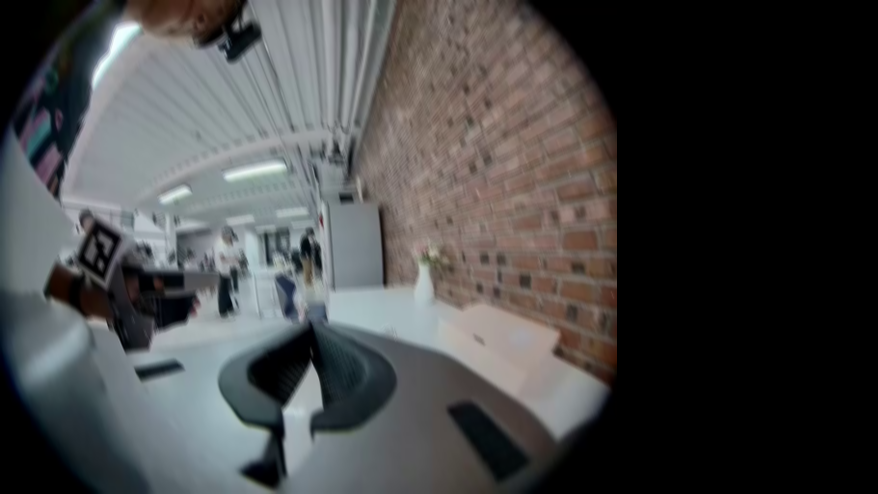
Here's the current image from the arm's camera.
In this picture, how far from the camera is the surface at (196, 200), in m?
3.90
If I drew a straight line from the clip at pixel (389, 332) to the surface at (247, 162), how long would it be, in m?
3.50
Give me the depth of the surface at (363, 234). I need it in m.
1.38
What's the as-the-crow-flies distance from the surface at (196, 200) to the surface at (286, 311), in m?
4.82
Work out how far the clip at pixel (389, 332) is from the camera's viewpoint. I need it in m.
0.38
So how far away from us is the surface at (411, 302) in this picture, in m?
0.67
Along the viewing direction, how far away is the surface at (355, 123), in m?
1.73
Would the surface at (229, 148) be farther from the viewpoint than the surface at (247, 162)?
no
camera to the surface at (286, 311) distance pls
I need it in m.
1.39
